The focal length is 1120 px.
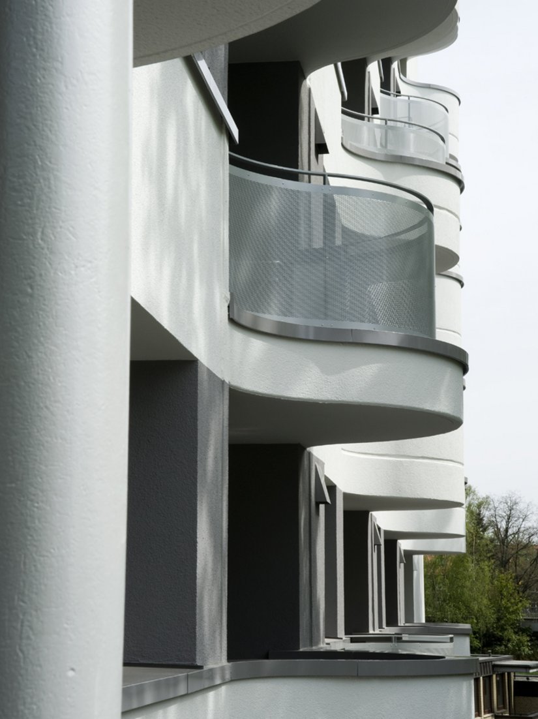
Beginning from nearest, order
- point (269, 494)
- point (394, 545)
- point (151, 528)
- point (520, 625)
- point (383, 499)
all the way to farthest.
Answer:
point (151, 528) < point (269, 494) < point (383, 499) < point (394, 545) < point (520, 625)

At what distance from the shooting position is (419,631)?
26781 mm

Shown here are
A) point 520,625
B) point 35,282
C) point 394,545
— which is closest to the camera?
point 35,282

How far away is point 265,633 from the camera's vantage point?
41.4 feet

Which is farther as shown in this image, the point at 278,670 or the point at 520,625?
the point at 520,625

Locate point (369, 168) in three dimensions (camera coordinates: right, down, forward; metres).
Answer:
(1.79, -3.42, 20.06)

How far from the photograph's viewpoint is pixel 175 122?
748cm

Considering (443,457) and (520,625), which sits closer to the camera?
(443,457)

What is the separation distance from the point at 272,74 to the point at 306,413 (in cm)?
457

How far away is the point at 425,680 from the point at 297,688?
128cm

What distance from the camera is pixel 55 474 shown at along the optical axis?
7.96 feet

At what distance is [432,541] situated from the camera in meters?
35.0

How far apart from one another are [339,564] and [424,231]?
839cm

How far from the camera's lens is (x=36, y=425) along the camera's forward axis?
243cm

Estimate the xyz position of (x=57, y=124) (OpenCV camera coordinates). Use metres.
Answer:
(-0.48, -0.54, 2.57)

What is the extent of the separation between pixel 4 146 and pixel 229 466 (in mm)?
10704

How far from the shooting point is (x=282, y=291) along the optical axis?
32.1 feet

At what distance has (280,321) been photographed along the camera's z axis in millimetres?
9578

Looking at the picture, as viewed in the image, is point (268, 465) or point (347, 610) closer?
point (268, 465)

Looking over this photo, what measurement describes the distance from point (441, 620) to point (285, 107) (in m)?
48.8

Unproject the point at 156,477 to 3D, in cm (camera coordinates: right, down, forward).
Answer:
(-79, 83, 790)

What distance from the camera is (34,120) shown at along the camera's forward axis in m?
2.56

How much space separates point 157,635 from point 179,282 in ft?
8.07
